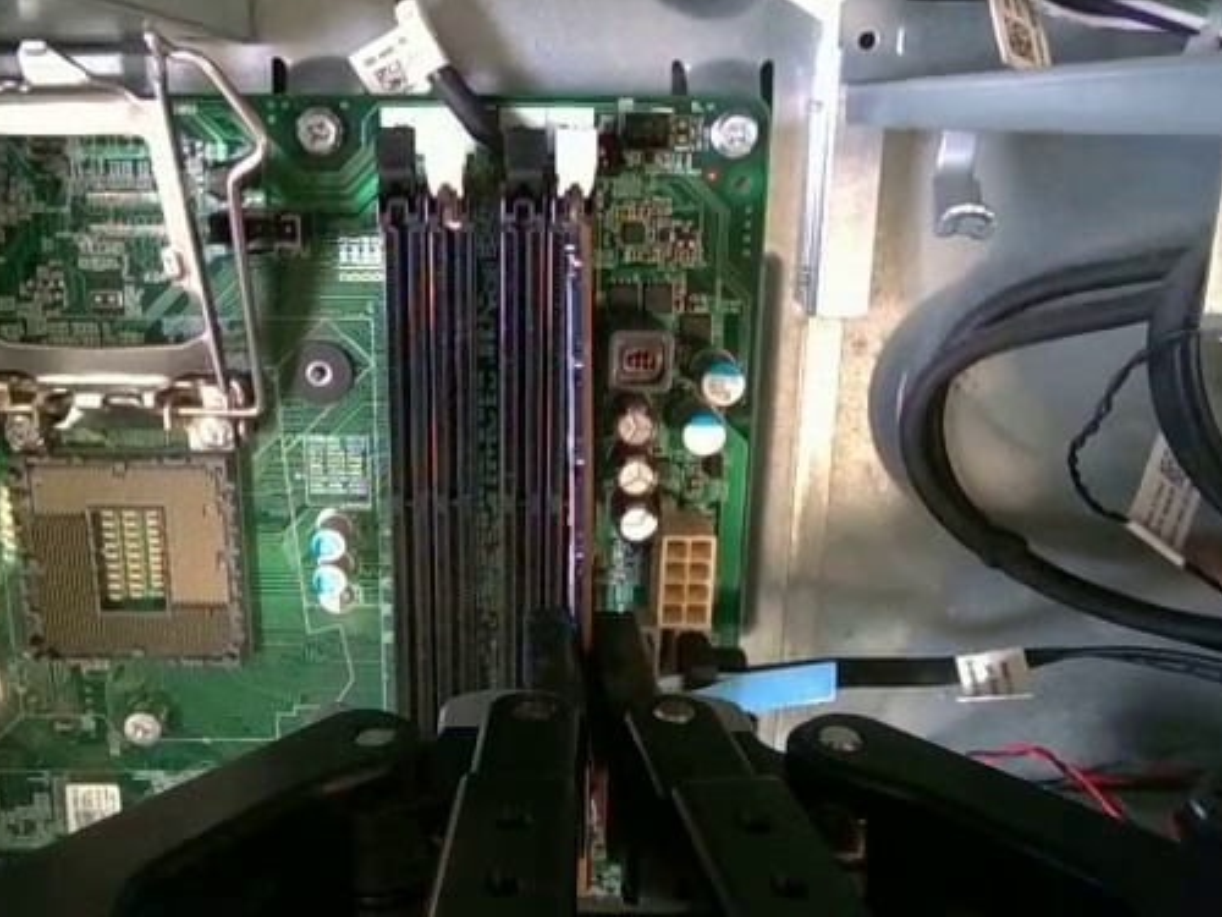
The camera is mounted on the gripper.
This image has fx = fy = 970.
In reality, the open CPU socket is forty-one millimetres wide.
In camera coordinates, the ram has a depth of one hundred sixty-seven millimetres.
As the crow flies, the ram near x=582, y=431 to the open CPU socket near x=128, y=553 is ninety-one millimetres.
